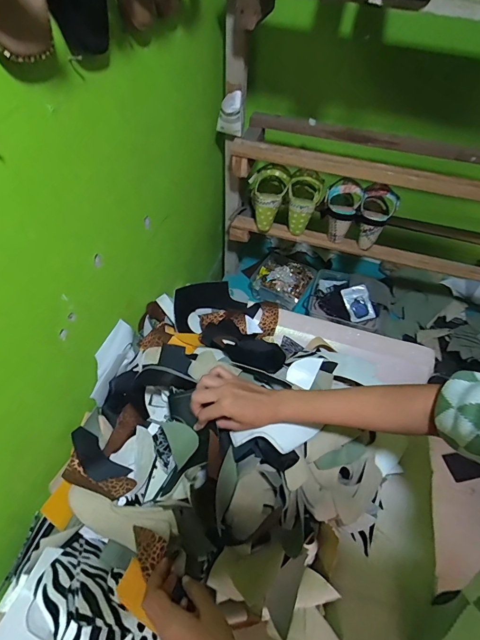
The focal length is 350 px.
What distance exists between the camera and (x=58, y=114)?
1.217 ft

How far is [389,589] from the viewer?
1.755ft

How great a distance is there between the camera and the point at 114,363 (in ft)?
2.02

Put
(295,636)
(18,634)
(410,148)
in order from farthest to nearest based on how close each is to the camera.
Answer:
(410,148) → (295,636) → (18,634)

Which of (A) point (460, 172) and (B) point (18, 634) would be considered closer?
(B) point (18, 634)

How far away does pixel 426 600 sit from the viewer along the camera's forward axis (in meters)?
0.53

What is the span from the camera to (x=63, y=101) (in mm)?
374

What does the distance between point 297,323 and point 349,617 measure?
54.1cm

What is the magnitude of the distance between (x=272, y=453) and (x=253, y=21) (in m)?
0.70

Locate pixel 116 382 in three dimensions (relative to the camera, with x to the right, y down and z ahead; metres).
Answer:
(-0.222, 0.112, 0.631)

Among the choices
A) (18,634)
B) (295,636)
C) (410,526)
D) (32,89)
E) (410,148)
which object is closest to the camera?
(32,89)

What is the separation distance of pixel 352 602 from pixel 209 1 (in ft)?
3.31

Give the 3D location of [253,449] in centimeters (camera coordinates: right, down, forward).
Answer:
(2.1, 20.3, 55.5)

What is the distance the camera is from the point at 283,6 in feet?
2.59

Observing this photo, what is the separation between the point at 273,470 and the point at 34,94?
1.802ft

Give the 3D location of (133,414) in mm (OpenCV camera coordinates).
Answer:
(-191, 169, 631)

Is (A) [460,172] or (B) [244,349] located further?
(A) [460,172]

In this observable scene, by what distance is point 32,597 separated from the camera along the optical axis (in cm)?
44.0

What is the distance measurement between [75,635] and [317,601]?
31.9 cm

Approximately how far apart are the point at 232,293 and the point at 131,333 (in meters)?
0.29

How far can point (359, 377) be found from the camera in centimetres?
71.8

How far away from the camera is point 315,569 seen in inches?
20.54
